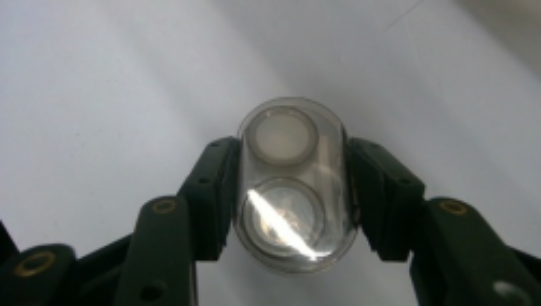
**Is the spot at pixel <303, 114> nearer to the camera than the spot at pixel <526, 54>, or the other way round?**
The spot at pixel <303, 114>

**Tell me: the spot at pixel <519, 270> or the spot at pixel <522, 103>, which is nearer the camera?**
The spot at pixel <519, 270>

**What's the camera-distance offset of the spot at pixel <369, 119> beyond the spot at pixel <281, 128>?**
2.0 inches

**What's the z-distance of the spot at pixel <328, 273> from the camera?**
4.9 inches

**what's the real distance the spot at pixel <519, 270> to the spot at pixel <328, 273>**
3.3 inches

